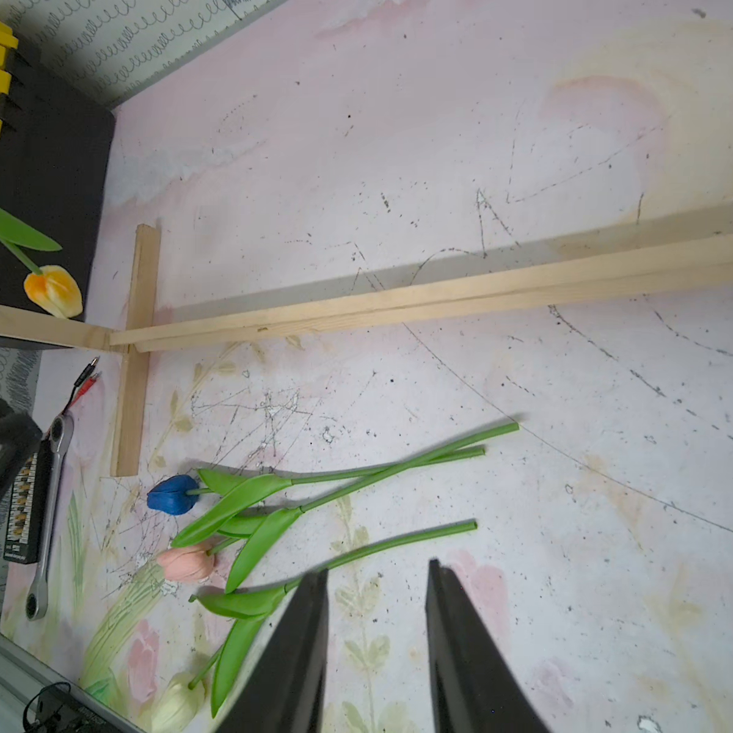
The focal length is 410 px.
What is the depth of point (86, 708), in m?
0.431
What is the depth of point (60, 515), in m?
0.520
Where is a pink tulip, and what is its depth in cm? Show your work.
Pixel: (188, 566)
Endpoints: (163, 569), (214, 559)
Apparent size = sqrt((214 - 163)**2 + (569 - 559)**2) = 52 px
True size ~ 4.3 cm
Depth = focal length * true size / apparent size = 410 * 4.3 / 52 = 33.9 cm
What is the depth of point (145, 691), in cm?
39.7
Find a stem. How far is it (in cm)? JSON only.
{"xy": [424, 459], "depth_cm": 28.7}
